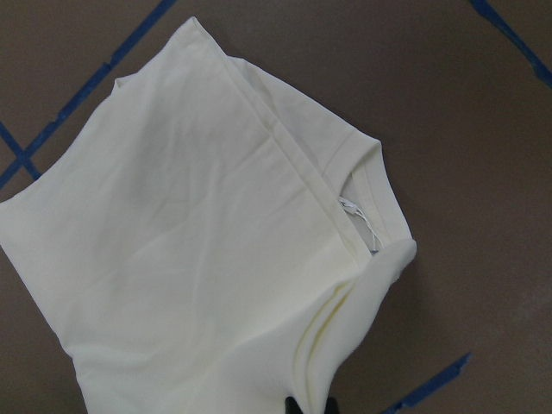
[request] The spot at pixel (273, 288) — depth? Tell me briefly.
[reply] Roughly 33.0 cm from the viewpoint.
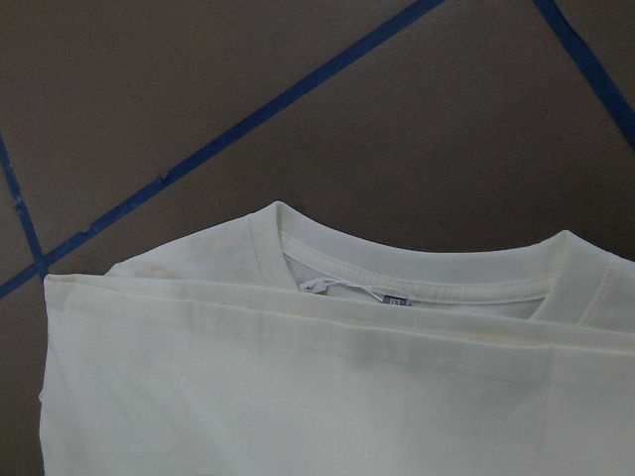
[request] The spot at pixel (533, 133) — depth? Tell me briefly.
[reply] Roughly 25.0 cm from the viewpoint.
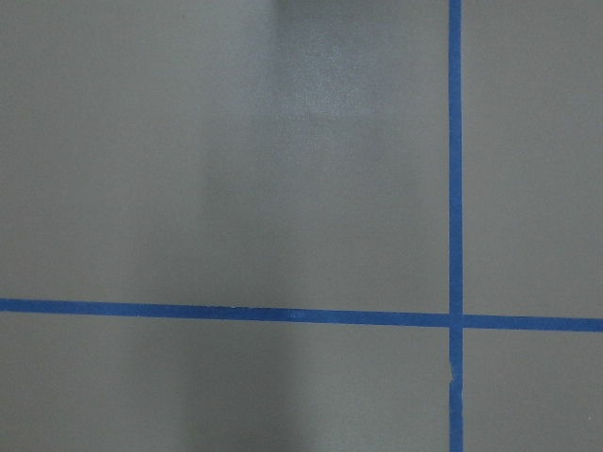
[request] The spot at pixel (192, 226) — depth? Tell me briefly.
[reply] Roughly 34.4 cm from the viewpoint.
